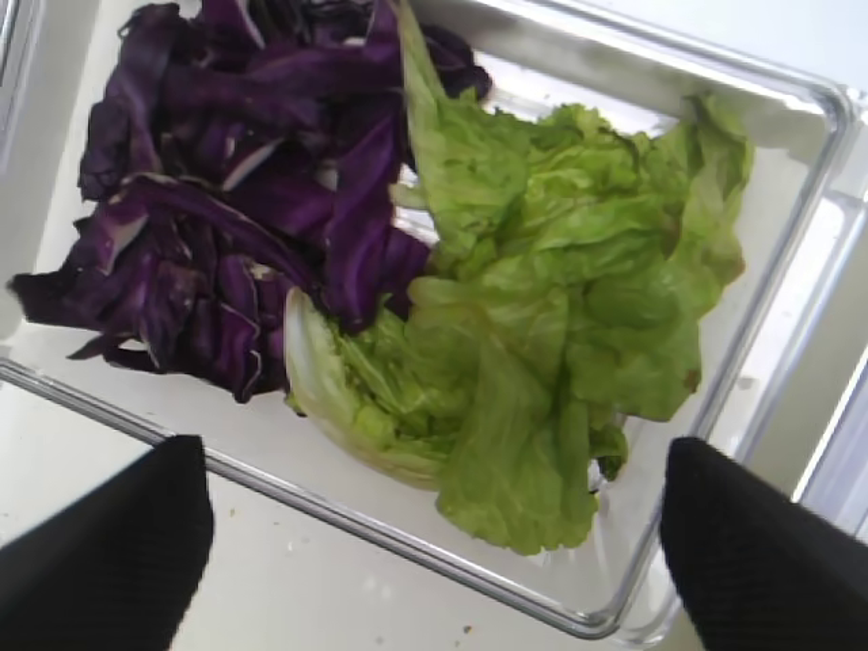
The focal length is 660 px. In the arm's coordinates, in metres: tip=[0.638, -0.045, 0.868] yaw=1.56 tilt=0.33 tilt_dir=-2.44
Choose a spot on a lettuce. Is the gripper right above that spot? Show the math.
Lettuce: at (570, 339)
Where the gripper would land: (483, 403)
Gap right in the picture ≈ 0.023 m
Gap up in the picture ≈ 0.018 m
Picture right, in the arm's axes = (cos(yaw), sin(yaw)) = (cos(1.56), sin(1.56)) = (0.011, 1.000)
Picture up, in the arm's axes = (-sin(yaw), cos(yaw)) = (-1.000, 0.011)
Move = gap right × picture right + gap up × picture up = 0.023 × (0.011, 1.000) + 0.018 × (-1.000, 0.011) = (-0.018, 0.023) m
Target = tip + move = (0.638, -0.045) + (-0.018, 0.023) = (0.620, -0.022) m
Distance to move = √((-0.018)² + 0.023²) = 0.029 m
Lined up (within 0.02 m)? 0.029 ≥ 0.02, so no
